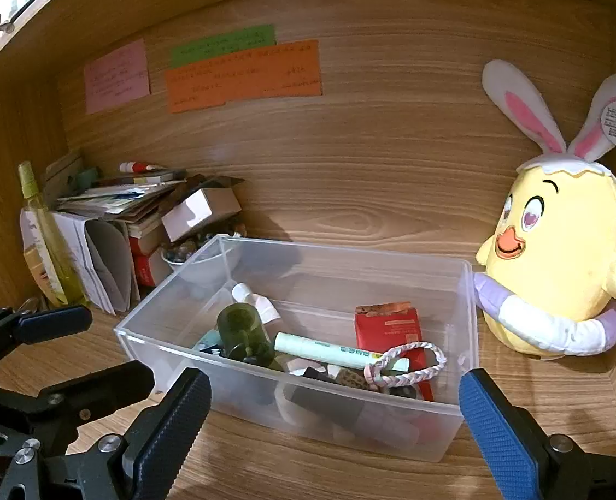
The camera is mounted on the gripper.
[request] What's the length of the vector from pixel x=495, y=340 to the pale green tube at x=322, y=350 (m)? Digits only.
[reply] 0.173
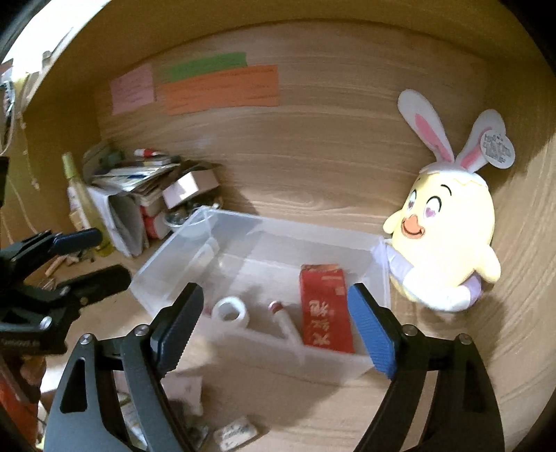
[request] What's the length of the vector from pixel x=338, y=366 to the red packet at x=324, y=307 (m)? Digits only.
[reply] 0.086
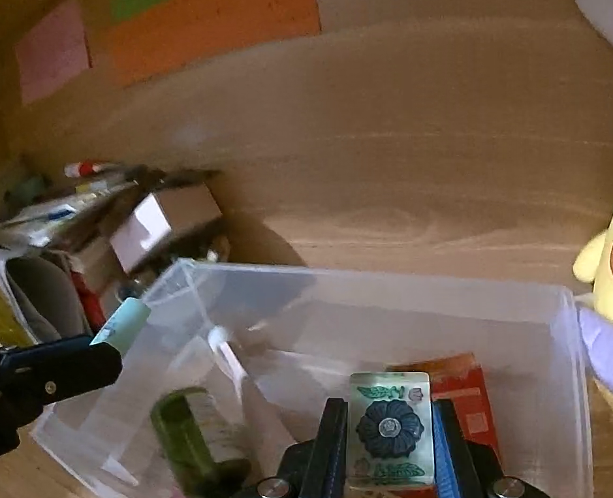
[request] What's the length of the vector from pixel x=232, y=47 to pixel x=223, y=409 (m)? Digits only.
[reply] 0.264
